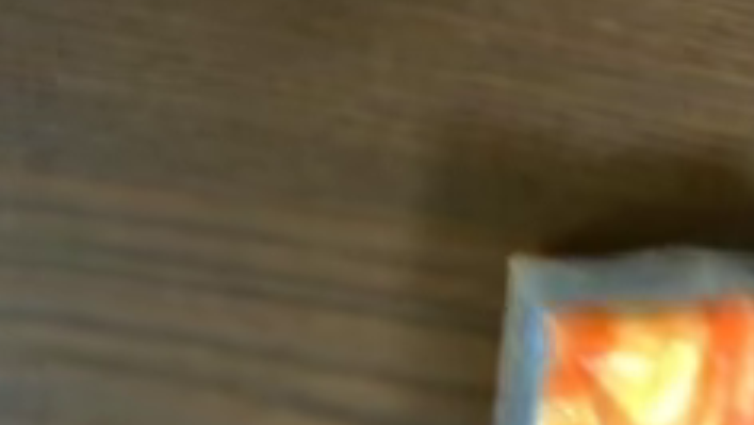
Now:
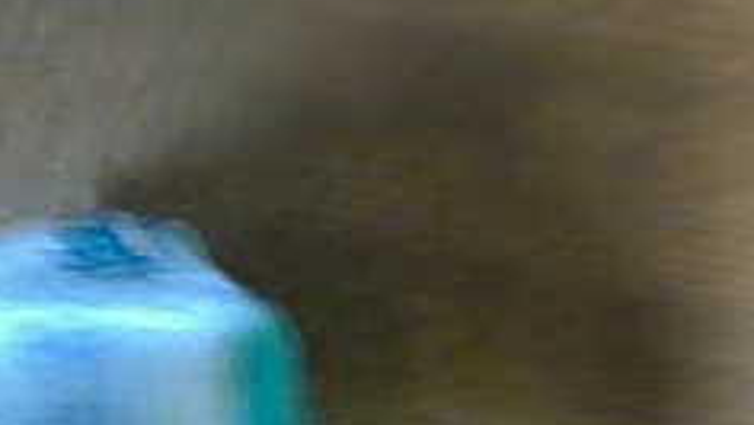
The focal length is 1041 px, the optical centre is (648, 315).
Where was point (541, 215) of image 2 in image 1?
out of view
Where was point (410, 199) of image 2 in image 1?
out of view
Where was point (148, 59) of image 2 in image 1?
out of view
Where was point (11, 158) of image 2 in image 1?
out of view
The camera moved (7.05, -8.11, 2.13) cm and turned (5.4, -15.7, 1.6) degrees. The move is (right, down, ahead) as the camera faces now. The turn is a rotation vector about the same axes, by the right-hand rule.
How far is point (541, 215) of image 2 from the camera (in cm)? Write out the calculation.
Match in image 1: out of view, so can't triangulate
Depth ≈ 11.4 cm
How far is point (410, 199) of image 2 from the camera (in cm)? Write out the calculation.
Match in image 1: out of view, so can't triangulate
Depth ≈ 11.5 cm
